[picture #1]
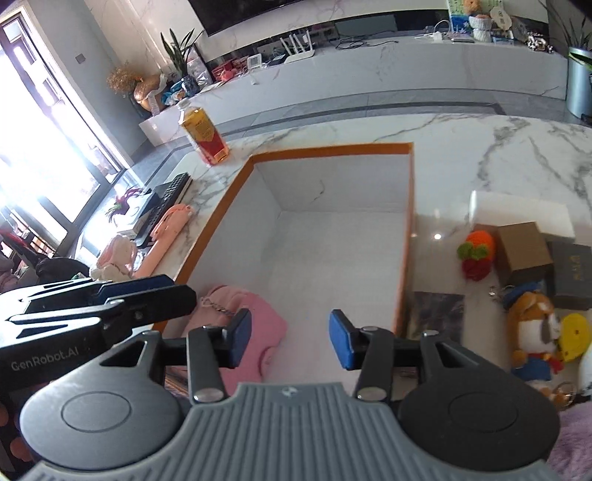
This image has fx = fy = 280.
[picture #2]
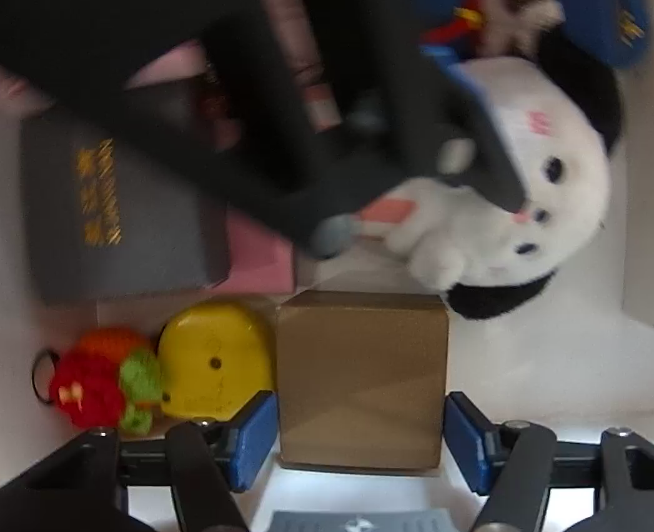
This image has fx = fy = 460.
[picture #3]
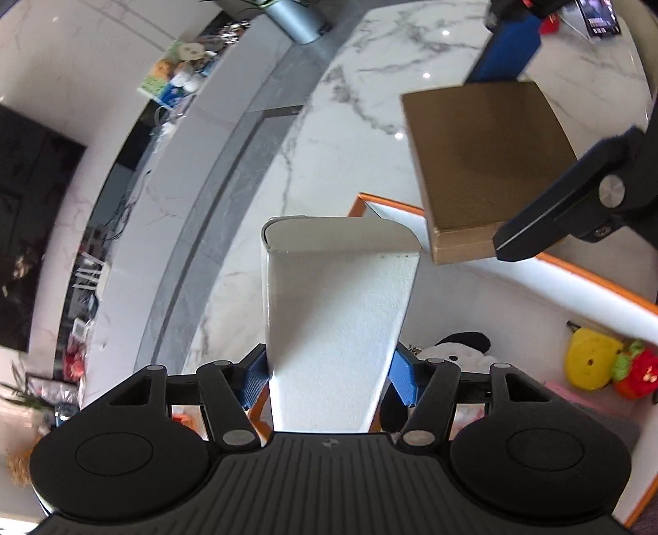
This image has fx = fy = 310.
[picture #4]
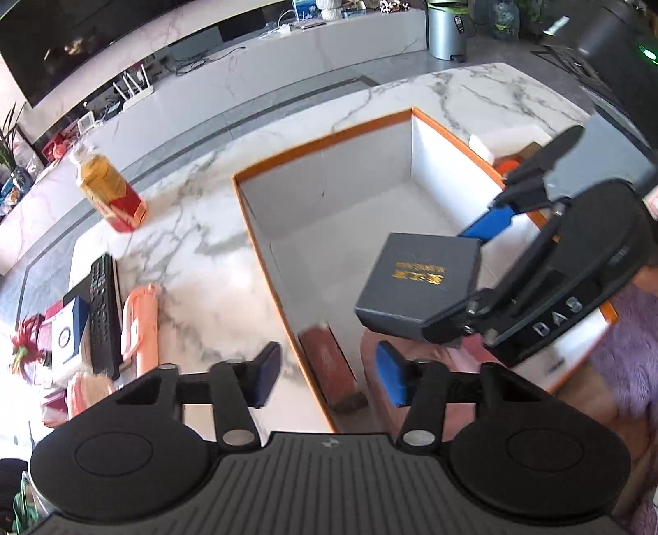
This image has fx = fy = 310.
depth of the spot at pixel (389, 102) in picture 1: 133 centimetres
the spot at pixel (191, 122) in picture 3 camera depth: 131 centimetres
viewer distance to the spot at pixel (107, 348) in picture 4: 31 centimetres
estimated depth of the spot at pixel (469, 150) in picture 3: 6 centimetres
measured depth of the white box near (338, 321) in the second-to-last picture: 10 centimetres
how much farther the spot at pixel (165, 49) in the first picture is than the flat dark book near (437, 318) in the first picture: 128 centimetres
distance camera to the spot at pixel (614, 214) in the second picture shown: 19 centimetres
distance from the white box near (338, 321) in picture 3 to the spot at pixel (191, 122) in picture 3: 161 centimetres
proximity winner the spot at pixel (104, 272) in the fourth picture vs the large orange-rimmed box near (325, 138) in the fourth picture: the large orange-rimmed box near (325, 138) in the fourth picture
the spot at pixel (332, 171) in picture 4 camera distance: 32 centimetres
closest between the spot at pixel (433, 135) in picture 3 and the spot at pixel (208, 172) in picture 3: the spot at pixel (433, 135) in picture 3
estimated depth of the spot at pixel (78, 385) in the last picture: 23 centimetres
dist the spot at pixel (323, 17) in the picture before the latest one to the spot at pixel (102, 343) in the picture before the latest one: 219 centimetres
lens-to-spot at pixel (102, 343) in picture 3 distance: 130 centimetres
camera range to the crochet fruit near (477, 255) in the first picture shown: 24 centimetres
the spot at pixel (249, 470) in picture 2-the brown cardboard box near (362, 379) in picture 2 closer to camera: the spot at pixel (249, 470) in picture 2
